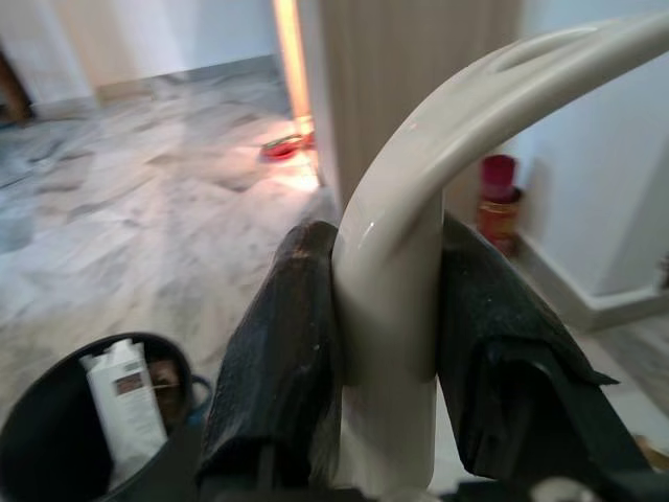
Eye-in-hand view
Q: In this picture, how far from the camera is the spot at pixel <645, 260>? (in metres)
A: ~0.909 m
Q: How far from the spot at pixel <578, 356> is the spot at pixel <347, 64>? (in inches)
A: ~39.8 in
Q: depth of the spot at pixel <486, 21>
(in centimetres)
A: ~98.8 cm
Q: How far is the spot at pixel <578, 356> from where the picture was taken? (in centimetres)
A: ~7.0 cm
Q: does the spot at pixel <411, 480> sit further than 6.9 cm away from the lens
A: Yes
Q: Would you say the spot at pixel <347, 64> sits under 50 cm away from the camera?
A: No
